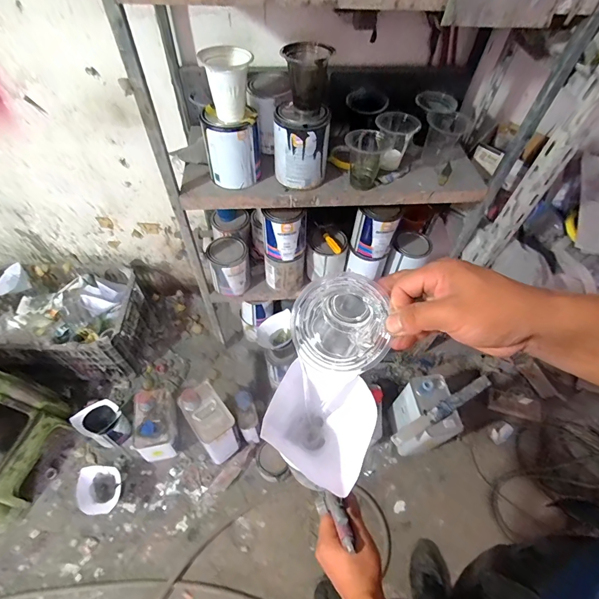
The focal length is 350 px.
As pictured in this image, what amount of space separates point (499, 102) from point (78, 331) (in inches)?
60.08

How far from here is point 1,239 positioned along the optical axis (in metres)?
1.24

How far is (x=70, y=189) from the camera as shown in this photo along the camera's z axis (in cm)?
108.2

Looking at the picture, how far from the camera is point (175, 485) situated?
3.713 feet

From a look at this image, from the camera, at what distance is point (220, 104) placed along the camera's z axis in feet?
2.04

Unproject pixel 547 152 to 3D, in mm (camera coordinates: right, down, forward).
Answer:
(453, -268, 635)

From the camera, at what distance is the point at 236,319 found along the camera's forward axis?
1.32m

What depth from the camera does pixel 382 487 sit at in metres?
1.15

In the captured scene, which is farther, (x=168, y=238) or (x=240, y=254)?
(x=168, y=238)

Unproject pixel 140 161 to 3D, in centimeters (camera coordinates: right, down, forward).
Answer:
(-46.3, -40.2, 101.1)

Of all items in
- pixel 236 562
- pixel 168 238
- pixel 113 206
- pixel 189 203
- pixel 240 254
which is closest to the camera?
pixel 189 203

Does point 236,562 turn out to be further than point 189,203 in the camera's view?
Yes

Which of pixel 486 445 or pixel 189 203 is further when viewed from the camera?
pixel 486 445

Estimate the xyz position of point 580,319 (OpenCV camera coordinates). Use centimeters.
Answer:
(19.6, 1.4, 24.2)

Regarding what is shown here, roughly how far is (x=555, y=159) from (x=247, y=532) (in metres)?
1.24

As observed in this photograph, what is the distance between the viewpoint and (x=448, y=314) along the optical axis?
0.838 ft

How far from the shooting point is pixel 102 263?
135.8 centimetres

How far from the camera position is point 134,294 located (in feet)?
4.23

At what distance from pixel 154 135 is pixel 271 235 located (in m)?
0.34

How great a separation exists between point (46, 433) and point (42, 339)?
298mm

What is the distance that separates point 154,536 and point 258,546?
314 mm

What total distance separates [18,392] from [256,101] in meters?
1.02

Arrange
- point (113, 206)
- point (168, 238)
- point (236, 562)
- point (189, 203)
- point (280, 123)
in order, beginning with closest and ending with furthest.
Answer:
point (280, 123) < point (189, 203) < point (236, 562) < point (113, 206) < point (168, 238)
